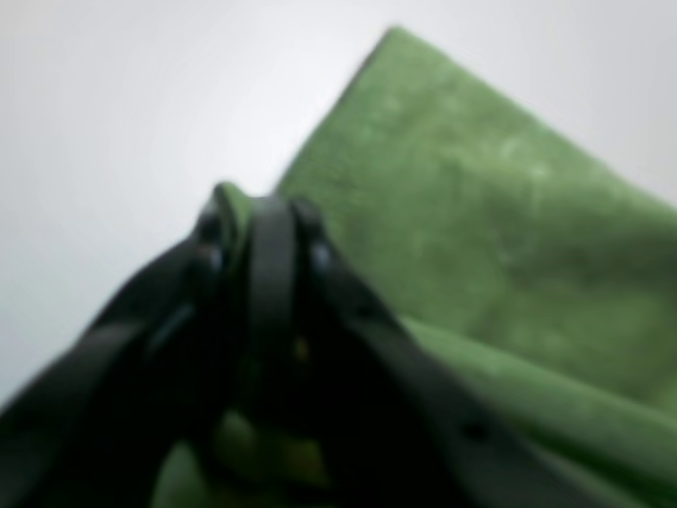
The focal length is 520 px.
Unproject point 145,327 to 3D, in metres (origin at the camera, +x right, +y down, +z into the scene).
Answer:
(-0.030, 0.011, 0.078)

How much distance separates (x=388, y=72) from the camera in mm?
144

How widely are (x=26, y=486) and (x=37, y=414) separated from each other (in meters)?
0.01

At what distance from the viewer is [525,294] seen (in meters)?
0.15

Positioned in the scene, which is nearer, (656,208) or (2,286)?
(2,286)

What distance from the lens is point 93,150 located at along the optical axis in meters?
0.11

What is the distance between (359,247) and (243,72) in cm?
5.3

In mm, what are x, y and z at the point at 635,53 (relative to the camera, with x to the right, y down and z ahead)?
(87, -60, 175)

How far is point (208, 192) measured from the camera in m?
0.12

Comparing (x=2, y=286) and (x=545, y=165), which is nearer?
(x=2, y=286)

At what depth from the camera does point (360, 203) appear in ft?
0.43

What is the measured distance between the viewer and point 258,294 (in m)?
0.10

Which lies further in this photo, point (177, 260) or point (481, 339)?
point (481, 339)

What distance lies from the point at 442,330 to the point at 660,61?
11.3cm

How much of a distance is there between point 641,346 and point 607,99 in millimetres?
71

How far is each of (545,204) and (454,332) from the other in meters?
0.04

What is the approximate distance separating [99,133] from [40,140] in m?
0.01

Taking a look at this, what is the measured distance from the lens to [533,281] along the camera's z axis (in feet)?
0.48

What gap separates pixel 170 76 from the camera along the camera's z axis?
0.408ft

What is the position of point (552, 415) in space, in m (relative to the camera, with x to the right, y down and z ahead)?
(0.051, 0.039, 0.136)

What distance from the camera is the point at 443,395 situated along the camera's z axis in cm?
7.3
